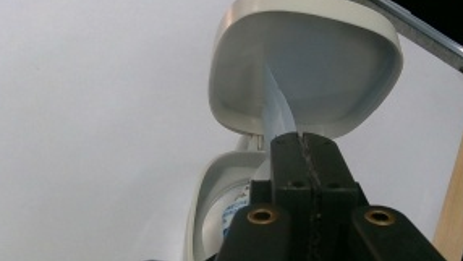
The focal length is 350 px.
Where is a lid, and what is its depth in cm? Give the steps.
Location: (306, 57)
Edge pixels: (211, 66), (402, 66)
Size in pixels = 402 - 211 = 191 px
Real size ≈ 7.5 cm
Depth = focal length * real size / size in pixels = 350 * 7.5 / 191 = 13.7 cm
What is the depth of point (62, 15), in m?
0.297
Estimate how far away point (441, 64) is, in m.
0.401
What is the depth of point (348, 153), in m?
0.320
